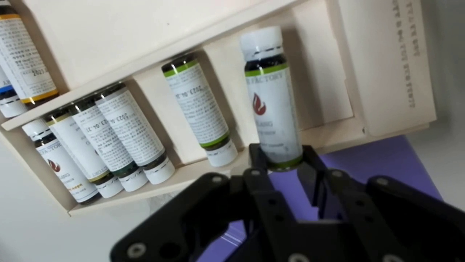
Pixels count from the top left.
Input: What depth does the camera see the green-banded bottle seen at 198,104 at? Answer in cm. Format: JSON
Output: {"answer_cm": 17.0}
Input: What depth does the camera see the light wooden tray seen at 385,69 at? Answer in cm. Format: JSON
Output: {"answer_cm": 14.1}
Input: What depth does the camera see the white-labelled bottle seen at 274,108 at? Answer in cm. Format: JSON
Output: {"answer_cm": 14.4}
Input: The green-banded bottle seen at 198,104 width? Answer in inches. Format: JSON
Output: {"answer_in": 0.9}
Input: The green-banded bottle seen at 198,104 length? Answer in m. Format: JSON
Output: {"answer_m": 0.078}
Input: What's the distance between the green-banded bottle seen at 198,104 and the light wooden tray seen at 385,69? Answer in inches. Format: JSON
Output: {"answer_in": 4.2}
